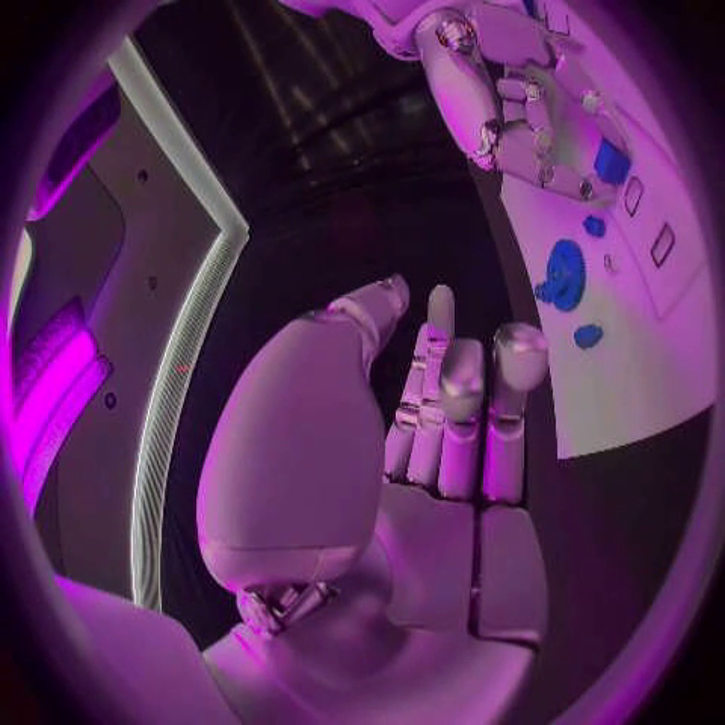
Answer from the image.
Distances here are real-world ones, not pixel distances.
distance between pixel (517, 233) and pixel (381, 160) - 115.0 cm
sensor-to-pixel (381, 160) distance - 105.1 cm
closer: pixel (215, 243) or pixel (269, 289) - pixel (269, 289)
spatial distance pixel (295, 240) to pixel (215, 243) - 79.6 cm
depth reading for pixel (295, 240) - 118.0 cm
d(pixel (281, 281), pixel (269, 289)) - 8.9 cm
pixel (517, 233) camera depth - 27.3 cm
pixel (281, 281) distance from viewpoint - 107.1 cm
